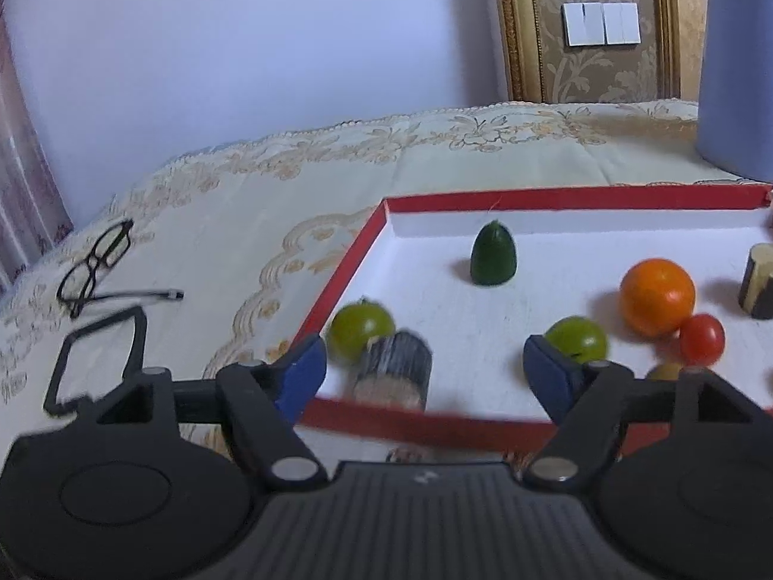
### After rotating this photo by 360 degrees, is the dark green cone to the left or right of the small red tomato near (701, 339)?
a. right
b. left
b

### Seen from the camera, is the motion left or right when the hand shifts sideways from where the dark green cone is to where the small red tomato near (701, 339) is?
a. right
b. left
a

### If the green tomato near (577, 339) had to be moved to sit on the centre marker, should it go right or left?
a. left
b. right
a

